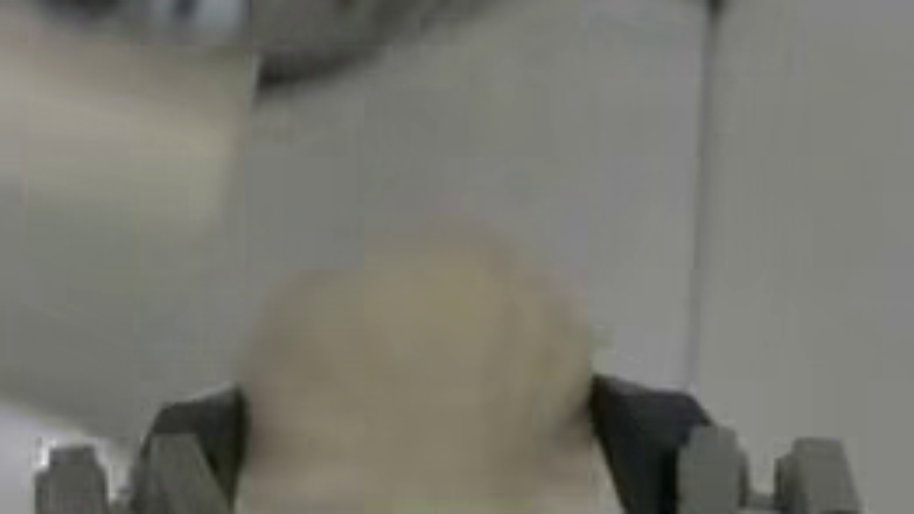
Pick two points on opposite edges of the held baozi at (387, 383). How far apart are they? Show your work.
True span ~ 6.8 cm
Endpoints: (244, 386), (590, 379)
Apparent span = sqrt((590 - 244)**2 + (386 - 379)**2) = 346 px
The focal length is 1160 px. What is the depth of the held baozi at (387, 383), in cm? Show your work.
Distance from the camera = focal length * true span / apparent span = 1160 * 6.8 / 346 = 22.8 cm
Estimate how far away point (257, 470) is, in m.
0.214
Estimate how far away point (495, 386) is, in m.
0.220
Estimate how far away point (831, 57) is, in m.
0.561
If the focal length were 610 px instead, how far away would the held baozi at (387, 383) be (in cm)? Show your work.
Distance from the camera = focal length * true span / apparent span = 610 * 6.8 / 346 = 12.0 cm
